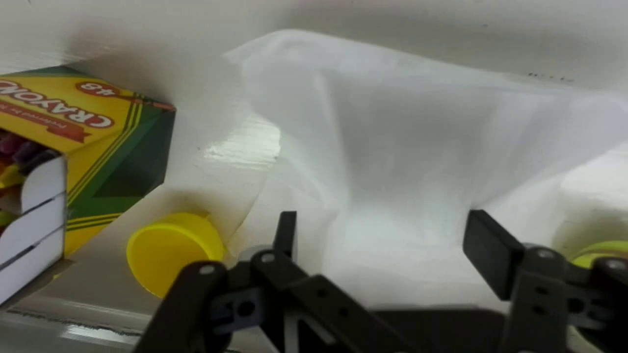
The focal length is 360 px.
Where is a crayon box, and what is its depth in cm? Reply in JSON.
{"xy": [123, 151], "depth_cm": 18.1}
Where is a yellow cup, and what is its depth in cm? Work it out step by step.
Location: (171, 245)
Endpoints: (133, 274), (213, 224)
Apparent span = √((213 − 133)² + (274 − 224)²) = 94 px
Actual span ≈ 6.0 cm
Depth = focal length × actual span / apparent span = 360 × 6.0 / 94 = 23.0 cm
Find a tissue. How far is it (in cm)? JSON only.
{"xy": [406, 147], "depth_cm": 20.5}
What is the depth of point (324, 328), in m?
0.082
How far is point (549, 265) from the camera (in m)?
0.113
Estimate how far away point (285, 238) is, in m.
0.134
